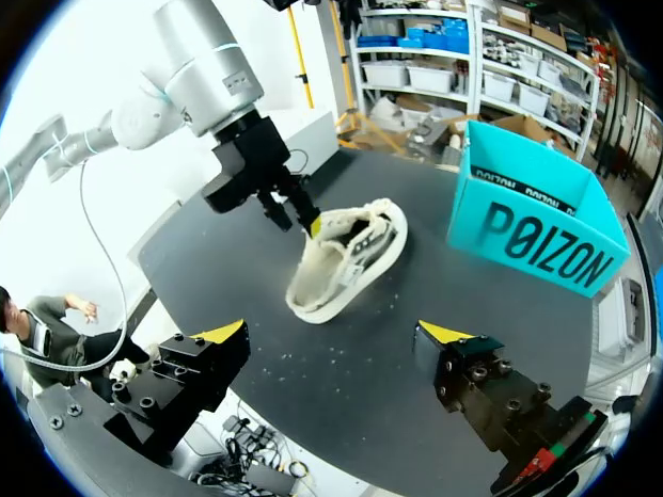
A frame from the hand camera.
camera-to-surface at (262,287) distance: 39.7 cm
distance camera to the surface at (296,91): 183.4 cm
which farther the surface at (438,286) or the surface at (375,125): the surface at (375,125)
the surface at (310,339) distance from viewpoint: 32.3 cm
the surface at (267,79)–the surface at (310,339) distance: 209.2 cm
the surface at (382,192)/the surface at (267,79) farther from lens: the surface at (267,79)
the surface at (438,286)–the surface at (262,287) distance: 30.9 cm
